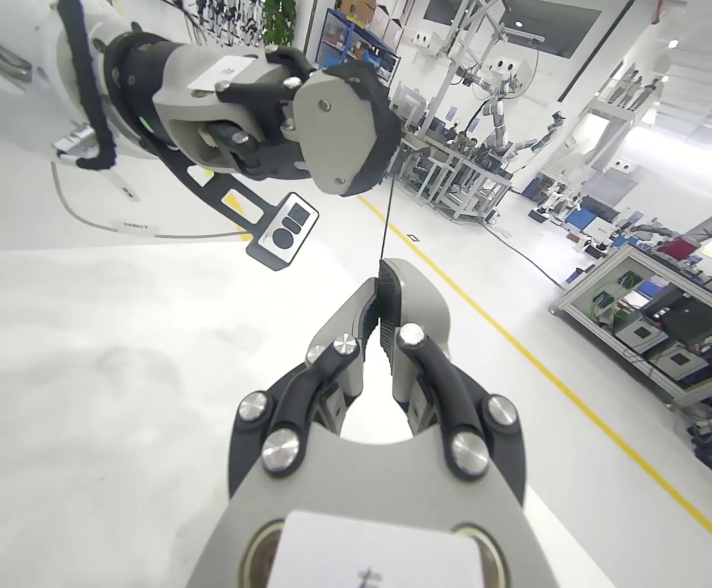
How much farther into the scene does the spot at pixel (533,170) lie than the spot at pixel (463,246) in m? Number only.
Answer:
2.51
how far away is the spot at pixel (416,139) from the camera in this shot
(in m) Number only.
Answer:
3.68
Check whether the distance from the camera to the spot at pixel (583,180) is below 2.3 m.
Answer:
no
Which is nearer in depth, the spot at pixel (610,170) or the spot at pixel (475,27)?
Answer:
spot at pixel (475,27)
